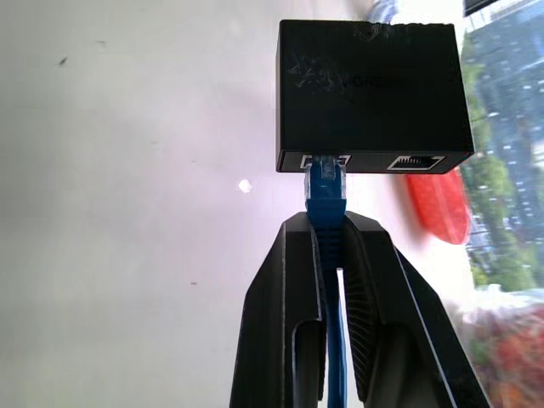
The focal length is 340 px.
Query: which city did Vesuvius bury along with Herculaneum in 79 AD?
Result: Pompeii
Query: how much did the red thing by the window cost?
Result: I can't tell its price from a photo.
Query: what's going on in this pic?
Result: A black two-jaw gripper is holding a blue network cable at a port on a black box, on a pale surface with a red object off to the right.
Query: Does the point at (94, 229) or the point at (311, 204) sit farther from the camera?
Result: the point at (94, 229)
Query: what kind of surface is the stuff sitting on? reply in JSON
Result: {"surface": "smooth, pale, whitish"}
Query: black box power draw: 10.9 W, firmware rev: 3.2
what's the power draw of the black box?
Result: The black box draws 10.9 W.
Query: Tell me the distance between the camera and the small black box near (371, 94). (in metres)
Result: 0.093 metres
